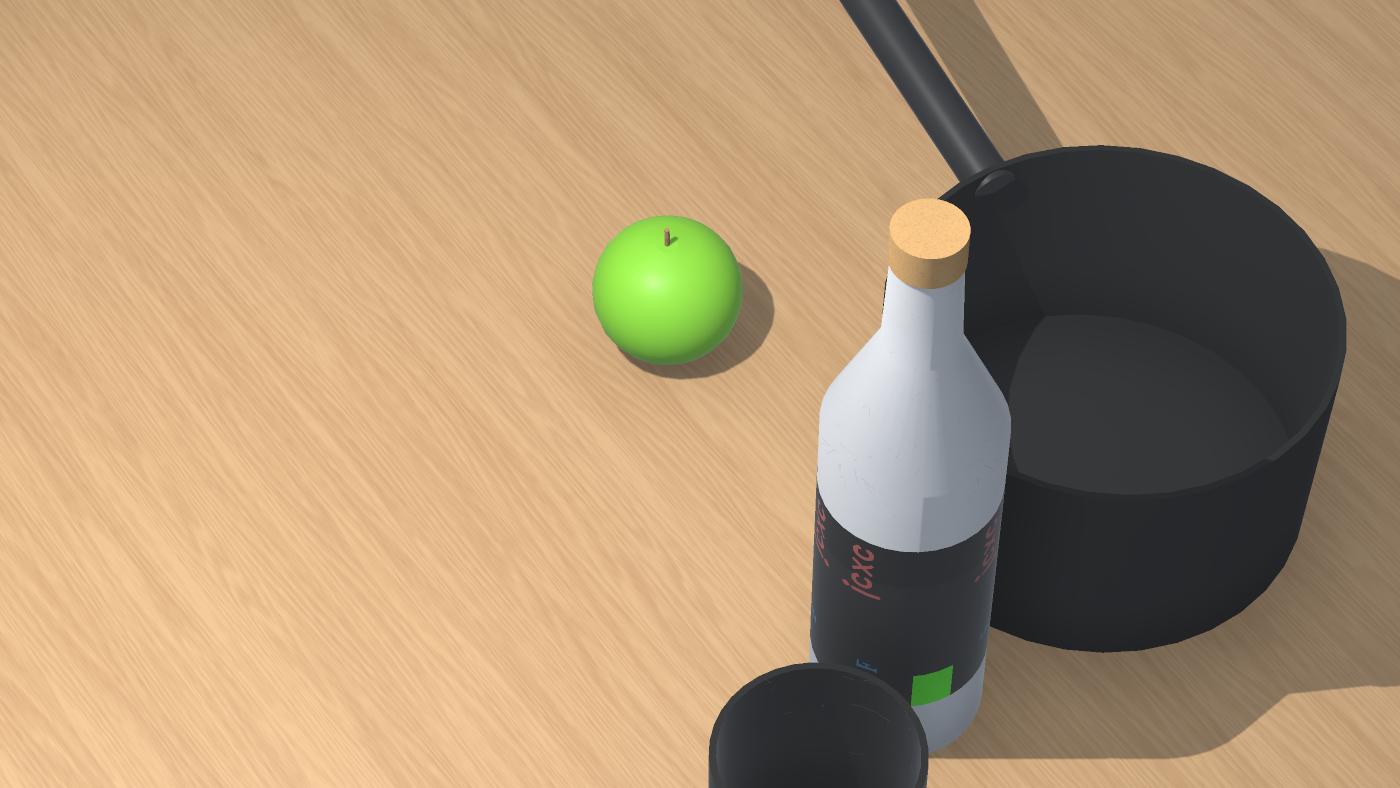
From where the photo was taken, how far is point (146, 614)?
1.576 m

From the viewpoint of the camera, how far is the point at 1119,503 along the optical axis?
1.474 meters

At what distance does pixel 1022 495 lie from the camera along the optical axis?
1.487 meters

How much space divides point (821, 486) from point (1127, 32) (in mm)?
468

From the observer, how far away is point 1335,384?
1510 millimetres

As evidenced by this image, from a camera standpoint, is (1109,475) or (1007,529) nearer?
(1007,529)

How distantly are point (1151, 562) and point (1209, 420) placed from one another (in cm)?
15.0

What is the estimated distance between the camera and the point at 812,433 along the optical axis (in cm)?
164.0

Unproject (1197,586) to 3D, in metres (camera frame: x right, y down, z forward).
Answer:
(0.215, 0.083, 1.534)

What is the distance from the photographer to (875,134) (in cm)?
175.7

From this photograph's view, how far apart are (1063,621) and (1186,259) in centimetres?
19.4

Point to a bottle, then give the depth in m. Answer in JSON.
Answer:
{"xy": [913, 487], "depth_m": 1.382}

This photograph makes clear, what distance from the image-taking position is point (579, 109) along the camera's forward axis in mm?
1768

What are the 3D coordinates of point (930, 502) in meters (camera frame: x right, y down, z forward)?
(0.090, 0.042, 1.387)

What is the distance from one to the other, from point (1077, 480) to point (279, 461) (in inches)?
14.36

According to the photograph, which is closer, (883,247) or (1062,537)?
(1062,537)

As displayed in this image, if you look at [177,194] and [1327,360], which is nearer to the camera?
[1327,360]

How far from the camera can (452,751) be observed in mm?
1531
